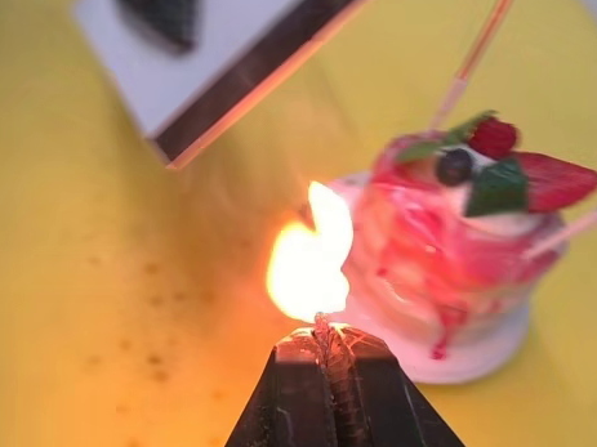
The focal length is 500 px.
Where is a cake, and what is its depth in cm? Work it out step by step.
Position in the image: (451, 208)
Endpoints: (398, 330), (515, 127)
Apparent size = √((515 - 398)² + (330 - 127)²) = 234 px
Actual size ≈ 9.9 cm
Distance = focal length · actual size / apparent size = 500 · 9.9 / 234 = 21.2 cm
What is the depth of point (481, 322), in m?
0.217
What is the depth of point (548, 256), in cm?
19.5
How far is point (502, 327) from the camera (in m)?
0.238
